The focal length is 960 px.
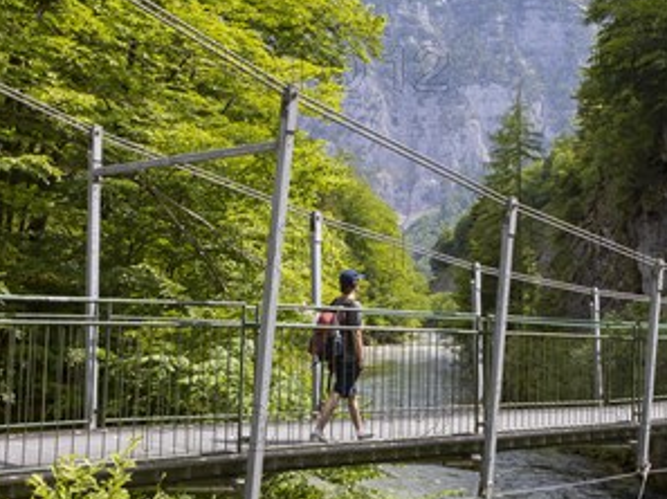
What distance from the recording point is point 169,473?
5.98 m

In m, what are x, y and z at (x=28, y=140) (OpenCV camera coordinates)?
(-3.11, -1.12, 9.80)

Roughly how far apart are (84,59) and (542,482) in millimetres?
12948

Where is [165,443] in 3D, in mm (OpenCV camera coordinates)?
(-1186, 1363, 6912)

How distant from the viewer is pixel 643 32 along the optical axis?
2767 cm

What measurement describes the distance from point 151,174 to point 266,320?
5072mm

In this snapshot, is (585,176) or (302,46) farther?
(585,176)

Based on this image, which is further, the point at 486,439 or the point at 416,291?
the point at 416,291

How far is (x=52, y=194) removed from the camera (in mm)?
10146

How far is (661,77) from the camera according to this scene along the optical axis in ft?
90.9

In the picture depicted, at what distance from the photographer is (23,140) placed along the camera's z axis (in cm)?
979

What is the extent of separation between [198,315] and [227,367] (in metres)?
1.78

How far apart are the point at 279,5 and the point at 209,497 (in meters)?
6.58

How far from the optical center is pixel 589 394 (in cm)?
1020

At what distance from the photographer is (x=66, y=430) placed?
793cm

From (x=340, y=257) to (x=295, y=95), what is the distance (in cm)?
676

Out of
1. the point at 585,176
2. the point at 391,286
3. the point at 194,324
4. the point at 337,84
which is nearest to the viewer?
the point at 194,324

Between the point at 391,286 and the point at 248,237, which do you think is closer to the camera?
the point at 248,237

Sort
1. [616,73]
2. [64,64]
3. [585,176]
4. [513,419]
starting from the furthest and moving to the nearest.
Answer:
[585,176]
[616,73]
[64,64]
[513,419]

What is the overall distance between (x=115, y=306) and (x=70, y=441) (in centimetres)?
306

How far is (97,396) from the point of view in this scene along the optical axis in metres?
8.09

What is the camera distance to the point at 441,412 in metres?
7.99

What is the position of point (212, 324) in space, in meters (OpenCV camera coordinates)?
(-0.84, 0.52, 6.74)
